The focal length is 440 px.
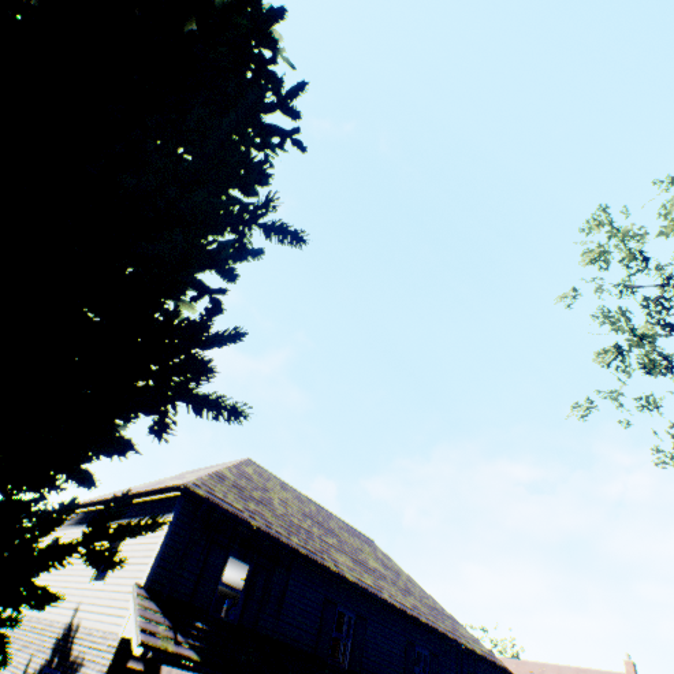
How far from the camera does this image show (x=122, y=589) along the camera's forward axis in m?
10.9

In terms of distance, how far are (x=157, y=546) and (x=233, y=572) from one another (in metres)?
7.72

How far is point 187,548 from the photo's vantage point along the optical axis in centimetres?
1160

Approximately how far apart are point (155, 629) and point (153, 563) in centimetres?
159

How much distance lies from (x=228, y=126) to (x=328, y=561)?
16.5m

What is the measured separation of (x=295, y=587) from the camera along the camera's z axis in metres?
14.0

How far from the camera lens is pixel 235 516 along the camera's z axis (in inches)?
494

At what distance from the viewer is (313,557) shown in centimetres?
1465

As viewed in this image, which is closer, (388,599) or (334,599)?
(334,599)

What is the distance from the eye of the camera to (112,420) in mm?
1094

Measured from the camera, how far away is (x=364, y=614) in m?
15.9

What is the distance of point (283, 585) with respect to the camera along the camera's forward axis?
13.6 meters

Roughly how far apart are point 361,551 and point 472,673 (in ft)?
22.8

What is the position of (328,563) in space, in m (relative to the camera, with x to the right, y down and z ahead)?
(-0.34, 7.87, 15.23)

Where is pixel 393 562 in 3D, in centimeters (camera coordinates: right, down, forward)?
(295, 1228, 2405)

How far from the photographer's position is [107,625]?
34.1 ft

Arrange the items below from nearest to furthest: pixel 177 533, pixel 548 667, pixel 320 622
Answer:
pixel 177 533, pixel 320 622, pixel 548 667

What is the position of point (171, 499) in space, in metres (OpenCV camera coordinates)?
(-4.69, 4.59, 12.15)

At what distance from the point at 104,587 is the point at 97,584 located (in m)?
0.46

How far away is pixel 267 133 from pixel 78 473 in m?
2.32

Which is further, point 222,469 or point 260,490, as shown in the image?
point 260,490

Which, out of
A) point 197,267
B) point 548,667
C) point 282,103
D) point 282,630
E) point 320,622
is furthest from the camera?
point 548,667
